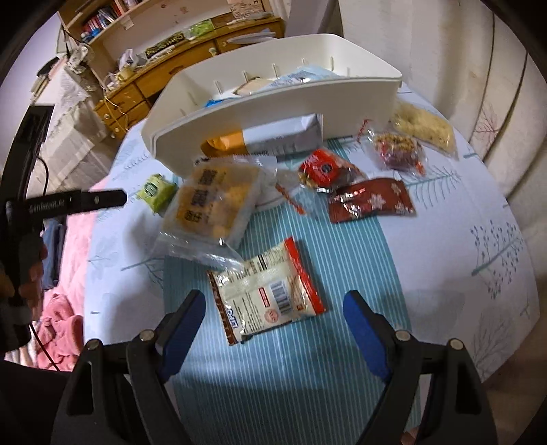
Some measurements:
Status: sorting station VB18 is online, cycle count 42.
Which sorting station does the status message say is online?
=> VB18
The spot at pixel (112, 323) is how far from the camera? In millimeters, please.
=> 197 millimetres
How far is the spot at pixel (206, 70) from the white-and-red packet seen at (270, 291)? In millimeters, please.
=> 407 millimetres
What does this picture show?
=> A gripper with two dark fingers is above a table scattered with small packets, next to a large white bin.
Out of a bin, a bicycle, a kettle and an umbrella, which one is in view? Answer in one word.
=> Bin
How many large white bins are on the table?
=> One
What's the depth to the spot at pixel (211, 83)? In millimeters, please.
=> 325 millimetres
